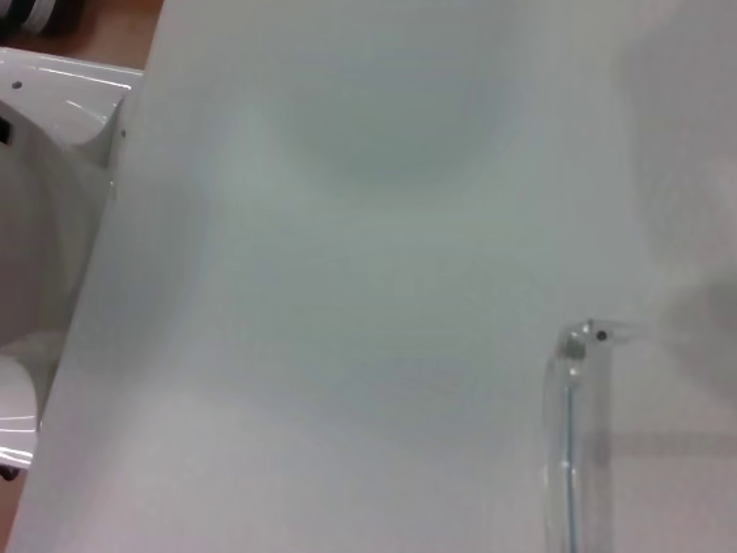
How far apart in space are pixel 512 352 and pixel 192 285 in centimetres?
9.1

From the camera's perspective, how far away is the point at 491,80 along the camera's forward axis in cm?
22.0

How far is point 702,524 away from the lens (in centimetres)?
20.8

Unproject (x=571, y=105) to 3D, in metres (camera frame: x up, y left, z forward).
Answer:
(0.047, -0.056, 0.218)

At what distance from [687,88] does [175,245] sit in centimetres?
14.9

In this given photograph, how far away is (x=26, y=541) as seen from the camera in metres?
0.22

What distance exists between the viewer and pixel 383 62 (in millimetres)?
223

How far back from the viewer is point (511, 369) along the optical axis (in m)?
0.21

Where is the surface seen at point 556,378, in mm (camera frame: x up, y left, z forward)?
(-28, -51, 214)

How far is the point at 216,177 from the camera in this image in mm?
227

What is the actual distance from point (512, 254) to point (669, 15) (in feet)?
0.26

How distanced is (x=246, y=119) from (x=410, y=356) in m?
0.08

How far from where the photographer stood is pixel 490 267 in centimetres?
21.7

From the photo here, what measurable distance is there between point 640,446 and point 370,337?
78 millimetres

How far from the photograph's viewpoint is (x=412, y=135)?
0.22m

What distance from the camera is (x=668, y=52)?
218mm

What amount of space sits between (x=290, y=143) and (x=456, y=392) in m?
0.08

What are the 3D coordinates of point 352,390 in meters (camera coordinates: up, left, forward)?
(-0.031, 0.004, 0.218)
